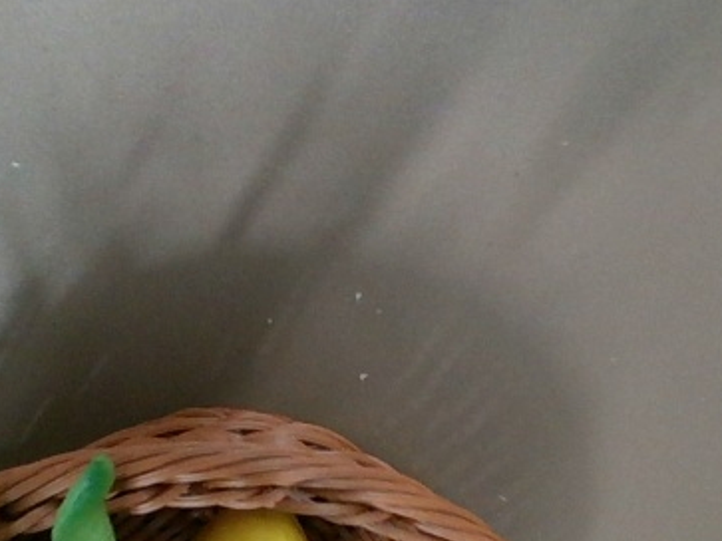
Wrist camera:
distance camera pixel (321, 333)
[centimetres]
24.6 cm.
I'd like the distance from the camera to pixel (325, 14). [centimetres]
Roughly 21.1 cm.
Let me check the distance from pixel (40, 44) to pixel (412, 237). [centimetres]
Just about 11.6 cm.
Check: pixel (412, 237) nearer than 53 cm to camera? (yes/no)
Yes.
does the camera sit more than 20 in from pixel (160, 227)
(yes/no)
No.
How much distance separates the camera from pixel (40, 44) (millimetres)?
Maybe 202 mm.
